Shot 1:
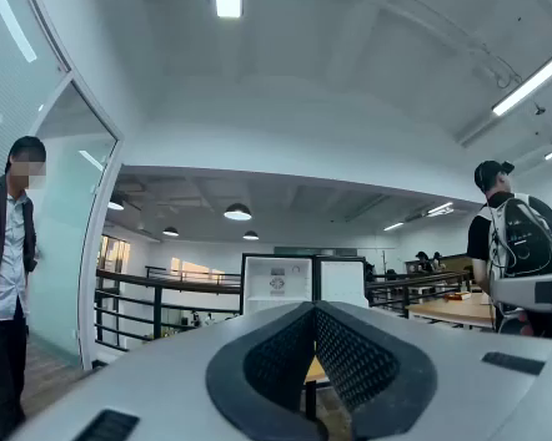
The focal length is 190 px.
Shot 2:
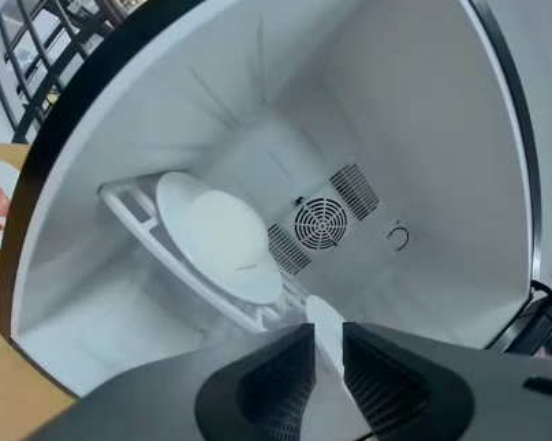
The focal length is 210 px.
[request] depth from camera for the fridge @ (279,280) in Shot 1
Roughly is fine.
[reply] 4 ft
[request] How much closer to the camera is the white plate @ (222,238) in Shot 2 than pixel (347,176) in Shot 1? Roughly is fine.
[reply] 6 ft
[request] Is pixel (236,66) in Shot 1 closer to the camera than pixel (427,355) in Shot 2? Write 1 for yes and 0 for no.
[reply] 0
